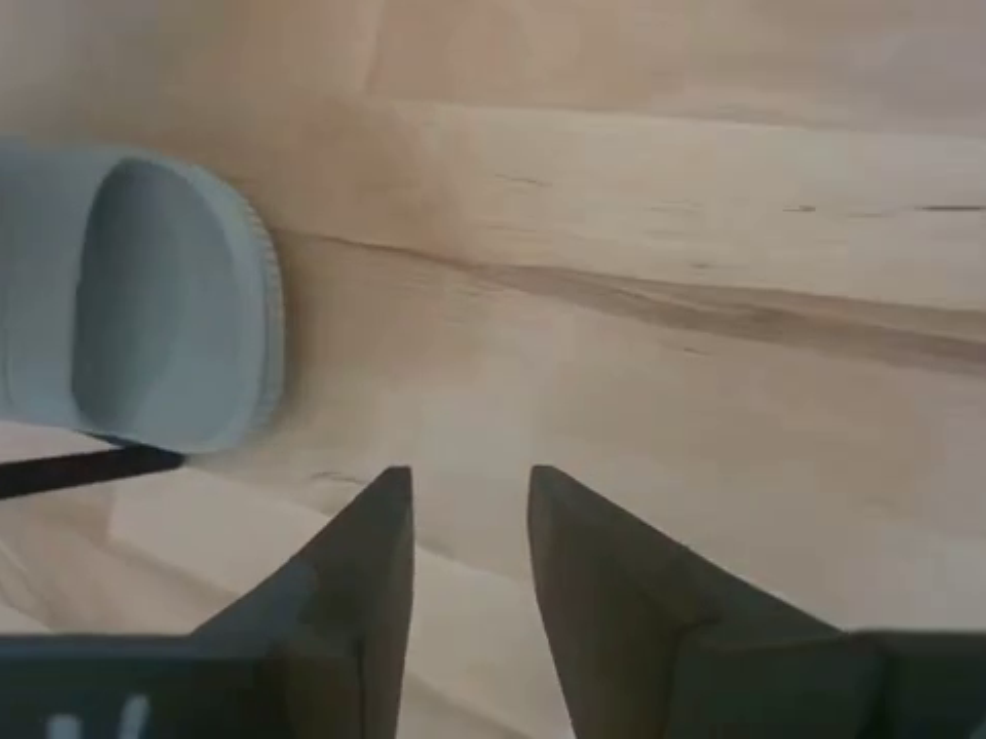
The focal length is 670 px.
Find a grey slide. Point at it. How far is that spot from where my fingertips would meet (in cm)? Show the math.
Where the fingertips would meet: at (478, 486), depth ≈ 10.9 cm
Grey slide: at (54, 274), depth ≈ 21.3 cm
Forward = object depth - fingertip depth = 21.3 - 10.9 = 10.4 cm
Right of the fingertips ≈ -12.6 cm
Down from the fingertips ≈ -5.0 cm
Distance = √(forward² + right² + down²) = √(10.4² + (-12.6)² + (-5.0)²) = 17.1 cm
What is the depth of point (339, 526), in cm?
8.1
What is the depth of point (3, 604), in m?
0.31
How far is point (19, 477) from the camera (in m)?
0.19
